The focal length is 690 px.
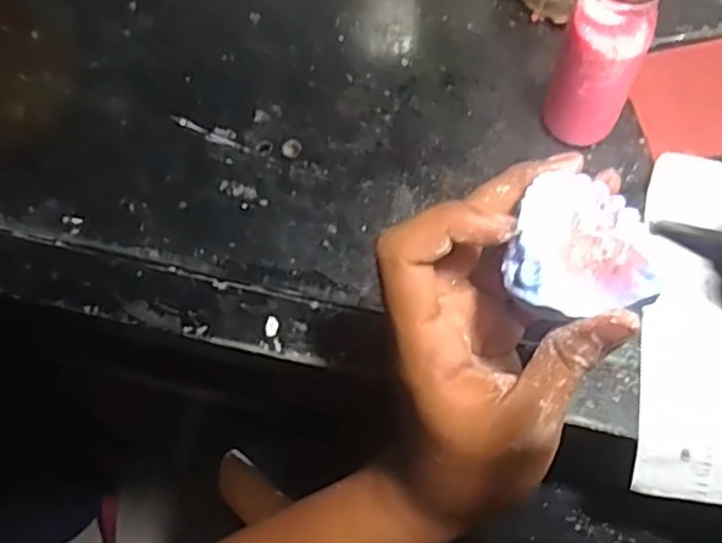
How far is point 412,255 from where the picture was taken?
25.2 cm

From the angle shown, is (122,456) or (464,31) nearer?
(464,31)

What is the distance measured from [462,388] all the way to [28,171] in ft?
0.887

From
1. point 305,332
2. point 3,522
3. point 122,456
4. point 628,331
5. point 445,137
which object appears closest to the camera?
point 628,331

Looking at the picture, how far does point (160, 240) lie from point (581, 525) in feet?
0.925

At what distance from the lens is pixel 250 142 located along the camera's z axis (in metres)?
0.400

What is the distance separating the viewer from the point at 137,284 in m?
0.368

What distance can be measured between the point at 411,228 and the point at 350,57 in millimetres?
200

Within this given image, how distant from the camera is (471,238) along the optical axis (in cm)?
25.1

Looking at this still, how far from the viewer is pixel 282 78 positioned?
41.7 cm

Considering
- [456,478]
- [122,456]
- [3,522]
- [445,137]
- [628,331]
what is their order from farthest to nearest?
[122,456]
[3,522]
[445,137]
[456,478]
[628,331]

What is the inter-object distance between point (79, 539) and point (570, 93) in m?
0.982

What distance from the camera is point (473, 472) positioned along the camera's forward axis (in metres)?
0.268

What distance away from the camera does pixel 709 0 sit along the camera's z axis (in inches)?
16.75

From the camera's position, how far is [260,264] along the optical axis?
368 mm

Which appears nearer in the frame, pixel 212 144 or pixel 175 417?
pixel 212 144

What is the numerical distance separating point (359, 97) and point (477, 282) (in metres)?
0.164

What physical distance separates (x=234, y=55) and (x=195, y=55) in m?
0.023

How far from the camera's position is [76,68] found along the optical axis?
1.384 feet

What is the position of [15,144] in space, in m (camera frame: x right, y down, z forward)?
(-0.183, -0.065, 0.404)

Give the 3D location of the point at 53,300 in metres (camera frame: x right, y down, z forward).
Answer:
(-0.151, 0.017, 0.363)

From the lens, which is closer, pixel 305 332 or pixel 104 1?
pixel 305 332

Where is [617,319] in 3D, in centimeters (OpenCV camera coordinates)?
(9.6, 1.8, 24.6)
